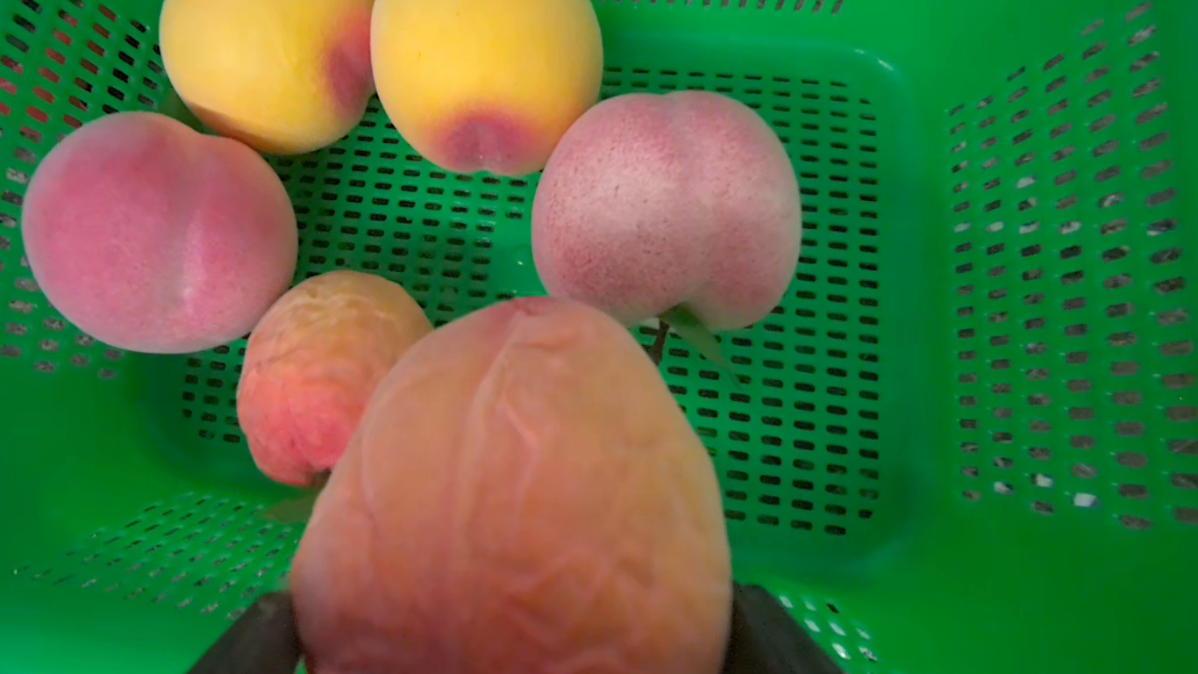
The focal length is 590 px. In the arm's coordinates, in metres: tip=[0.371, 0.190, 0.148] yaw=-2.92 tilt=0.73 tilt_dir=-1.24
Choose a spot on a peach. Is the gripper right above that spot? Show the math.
Peach: pixel (510, 488)
Where the gripper would land: (516, 618)
Error right in the image ~ 0.001 m
Error up in the image ~ 0.019 m
Image right, in the arm's axes = (cos(yaw), sin(yaw)) = (cos(-2.92), sin(-2.92)) = (-0.976, -0.220)
Image up, in the arm's axes = (-sin(yaw), cos(yaw)) = (0.220, -0.976)
Move = error right * image right + error up * image up = 0.001 * (-0.976, -0.220) + 0.019 * (0.220, -0.976) = (0.003, -0.019) m
Goal = tip + move = (0.371, 0.190) + (0.003, -0.019) = (0.374, 0.171) m
Distance to move = sqrt(0.003**2 + (-0.019)**2) = 0.019 m
Lined up (within 0.02 m)? 0.019 < 0.02, so yes
